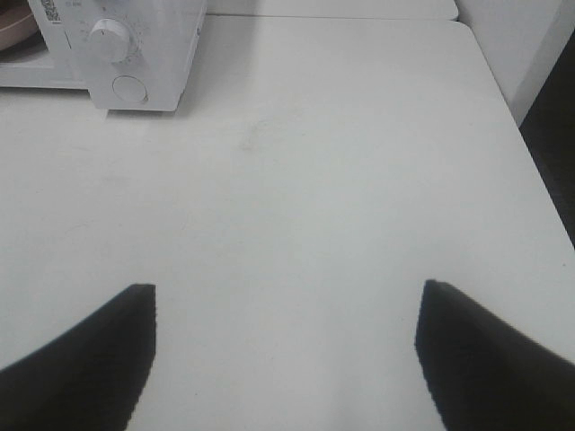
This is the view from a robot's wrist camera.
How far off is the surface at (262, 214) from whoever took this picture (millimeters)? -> 439 millimeters, roughly.
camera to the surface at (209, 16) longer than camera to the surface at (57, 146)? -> Yes
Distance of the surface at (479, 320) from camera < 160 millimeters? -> Yes
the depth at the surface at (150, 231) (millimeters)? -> That's 425 millimeters.
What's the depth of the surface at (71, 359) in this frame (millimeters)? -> It's 79 millimeters away.
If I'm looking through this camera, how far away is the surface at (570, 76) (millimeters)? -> It's about 533 millimeters away.
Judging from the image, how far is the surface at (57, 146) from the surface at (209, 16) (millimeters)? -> Straight line: 316 millimeters.
